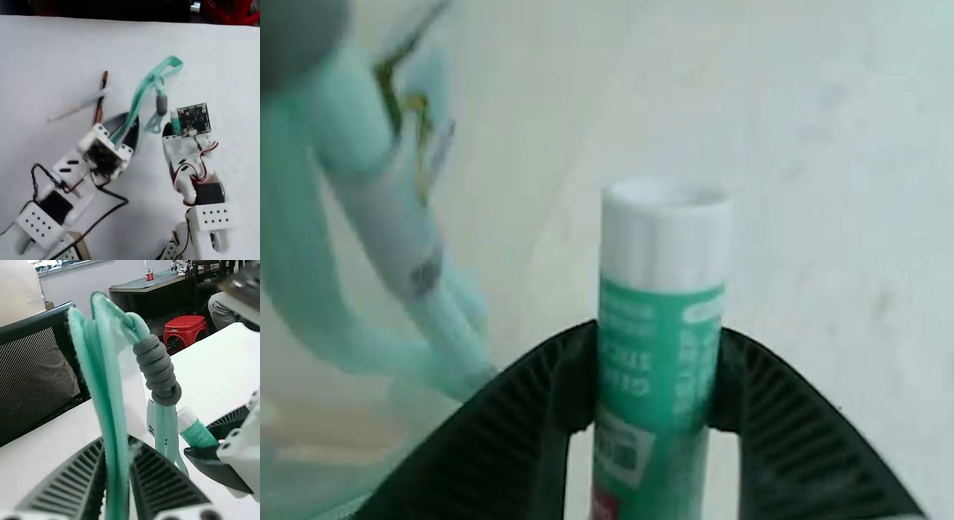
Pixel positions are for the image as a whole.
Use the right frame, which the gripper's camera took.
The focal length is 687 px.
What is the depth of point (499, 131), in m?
0.284
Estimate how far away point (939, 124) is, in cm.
29.9
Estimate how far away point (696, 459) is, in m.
0.128
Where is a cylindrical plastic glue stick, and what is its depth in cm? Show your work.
Position in the image: (656, 380)
Endpoints: (599, 372), (714, 377)
Apparent size = √((714 − 599)² + (377 − 372)²) = 115 px
Actual size ≈ 2.1 cm
Depth = focal length × actual size ÷ apparent size = 687 × 2.1 ÷ 115 = 12.5 cm
